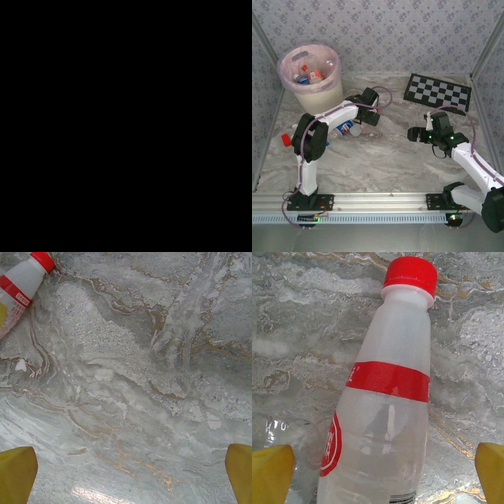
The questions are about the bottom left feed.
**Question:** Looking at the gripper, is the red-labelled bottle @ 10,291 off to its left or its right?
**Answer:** Left.

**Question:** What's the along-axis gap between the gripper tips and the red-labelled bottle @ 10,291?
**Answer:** About 213 millimeters along the axis.

